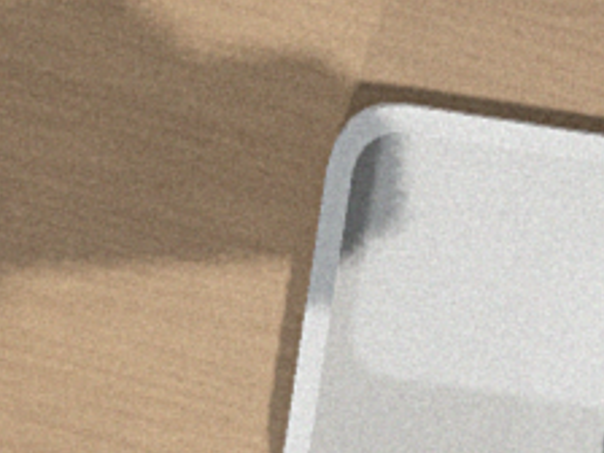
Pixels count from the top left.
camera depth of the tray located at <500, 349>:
39.6 cm
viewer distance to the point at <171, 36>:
39.1 cm
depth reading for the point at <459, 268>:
39.3 cm
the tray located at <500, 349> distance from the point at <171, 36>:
14.9 cm
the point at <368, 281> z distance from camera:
39.5 cm
